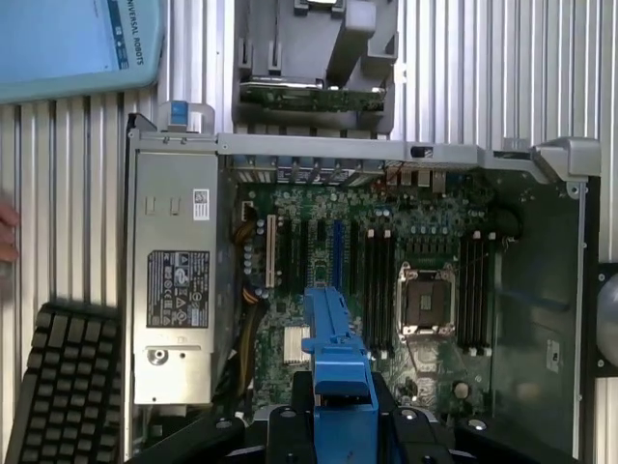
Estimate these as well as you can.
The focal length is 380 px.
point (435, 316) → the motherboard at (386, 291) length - 72 mm.
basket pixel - Not in the image.
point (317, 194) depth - 474 mm.
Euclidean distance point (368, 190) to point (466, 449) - 395 mm.
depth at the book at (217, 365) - Book not visible.
